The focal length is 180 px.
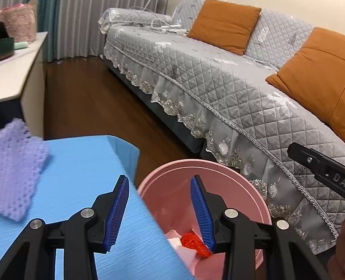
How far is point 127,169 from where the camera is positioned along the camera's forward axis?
0.38 m

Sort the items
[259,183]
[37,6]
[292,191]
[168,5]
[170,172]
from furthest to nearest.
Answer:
[168,5] > [37,6] > [259,183] > [292,191] > [170,172]

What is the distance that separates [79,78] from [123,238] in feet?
4.61

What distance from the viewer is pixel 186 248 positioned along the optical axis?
15.30 inches

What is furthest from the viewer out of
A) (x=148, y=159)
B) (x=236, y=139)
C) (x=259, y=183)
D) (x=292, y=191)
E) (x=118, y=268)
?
(x=148, y=159)

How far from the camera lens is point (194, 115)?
0.64m

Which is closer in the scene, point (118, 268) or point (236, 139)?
point (118, 268)

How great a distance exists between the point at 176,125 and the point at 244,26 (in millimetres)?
839

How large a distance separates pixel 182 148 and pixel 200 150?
133 millimetres

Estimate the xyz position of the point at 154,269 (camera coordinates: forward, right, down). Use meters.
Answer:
(0.154, -0.017, 0.140)

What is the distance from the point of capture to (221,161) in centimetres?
55.7

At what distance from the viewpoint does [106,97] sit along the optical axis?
1063mm

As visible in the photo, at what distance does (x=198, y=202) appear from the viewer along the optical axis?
0.321 ft

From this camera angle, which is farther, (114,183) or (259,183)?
(259,183)

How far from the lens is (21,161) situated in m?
0.18

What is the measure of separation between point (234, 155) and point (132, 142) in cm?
44.9

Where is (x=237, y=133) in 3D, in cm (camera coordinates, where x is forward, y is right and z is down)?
(51.5, 19.7, -2.0)

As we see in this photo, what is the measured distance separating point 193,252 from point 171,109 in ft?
1.78

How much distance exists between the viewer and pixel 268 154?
43.8 centimetres

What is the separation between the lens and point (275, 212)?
431 mm

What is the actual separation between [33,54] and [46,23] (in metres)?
1.54

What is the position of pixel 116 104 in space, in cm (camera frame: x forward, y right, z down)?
(101.9, -33.4, -21.1)

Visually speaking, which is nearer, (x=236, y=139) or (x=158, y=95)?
(x=236, y=139)
